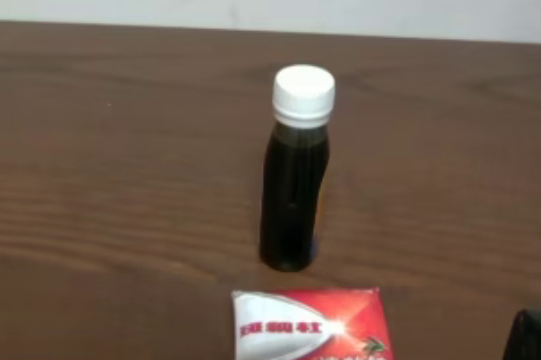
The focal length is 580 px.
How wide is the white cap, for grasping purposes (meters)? 0.029 m
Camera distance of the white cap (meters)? 0.280 m
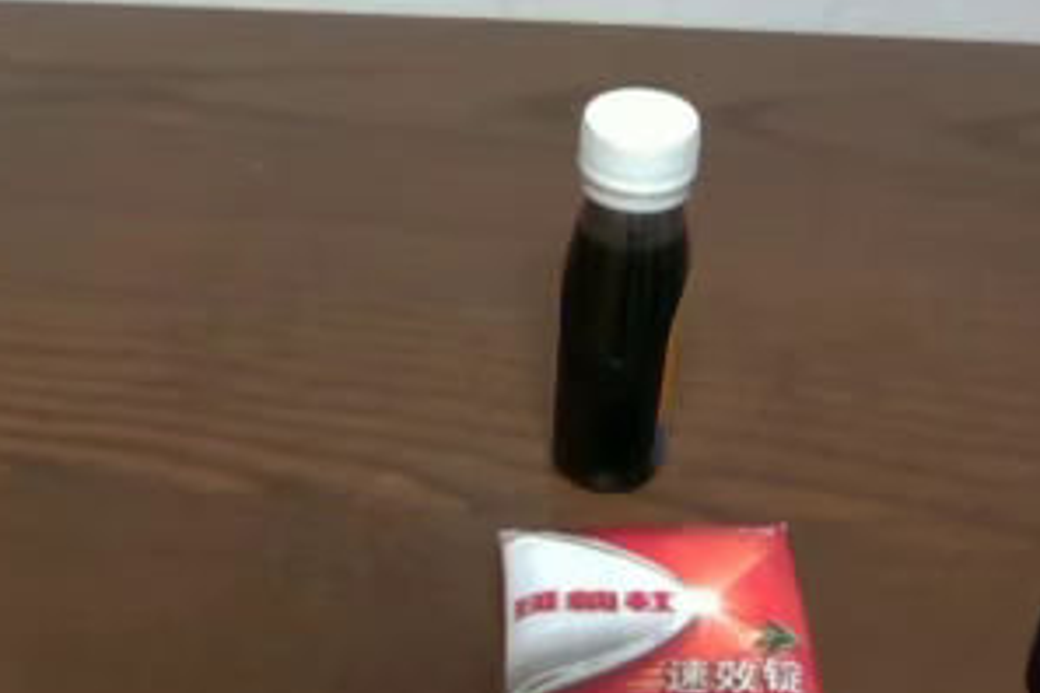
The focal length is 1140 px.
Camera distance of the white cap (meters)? 0.280 m
